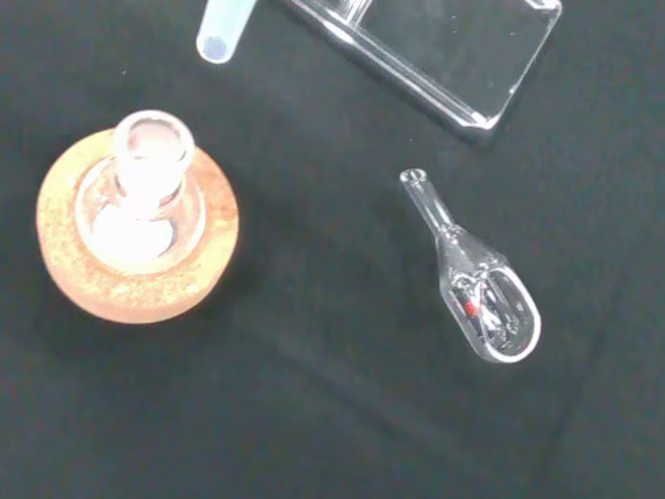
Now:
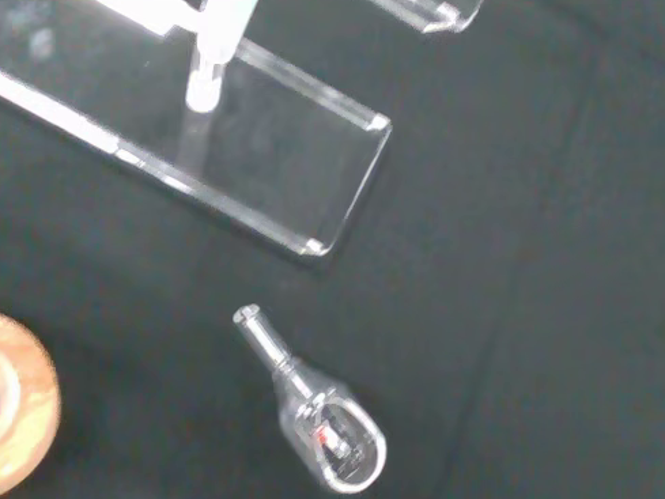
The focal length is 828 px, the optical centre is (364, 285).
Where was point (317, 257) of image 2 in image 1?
[480, 131]
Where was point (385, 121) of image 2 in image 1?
[555, 2]
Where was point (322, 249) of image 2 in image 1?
[486, 123]
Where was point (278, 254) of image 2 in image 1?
[441, 124]
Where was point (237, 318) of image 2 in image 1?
[403, 180]
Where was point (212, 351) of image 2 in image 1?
[375, 209]
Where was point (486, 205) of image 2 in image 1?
[648, 101]
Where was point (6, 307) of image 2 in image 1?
hidden
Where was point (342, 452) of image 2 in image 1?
[496, 322]
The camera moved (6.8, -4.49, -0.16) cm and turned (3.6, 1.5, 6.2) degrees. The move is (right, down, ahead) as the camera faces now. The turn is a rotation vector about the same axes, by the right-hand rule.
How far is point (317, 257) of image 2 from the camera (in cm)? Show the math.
In image 1: (480, 131)
Lens distortion: small
With the camera's turn undone = (480, 131) rotated by (-3.6, -1.5, -6.2) degrees = (443, 174)
Disparity in x = 443 - 317 = 126 px
Pixels from centre = 443 - 364 = 79 px
Depth = (focal length * move right - pixels from centre * move ahead) / disparity = (828 * 6.8 - 79 * (-0.16)) / 126 = (5630.4 - (-12.64)) / 126 = 5643.04 / 126 = 44.8 cm
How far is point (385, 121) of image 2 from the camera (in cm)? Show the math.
In image 1: (555, 2)
Lens distortion: small
With the camera's turn undone = (555, 2) rotated by (-3.6, -1.5, -6.2) degrees = (501, 43)
Disparity in x = 501 - 385 = 116 px
Pixels from centre = 501 - 364 = 137 px
Depth = (focal length * move right - pixels from centre * move ahead) / disparity = (828 * 6.8 - 137 * (-0.16)) / 116 = (5630.4 - (-21.92)) / 116 = 5652.32 / 116 = 48.7 cm
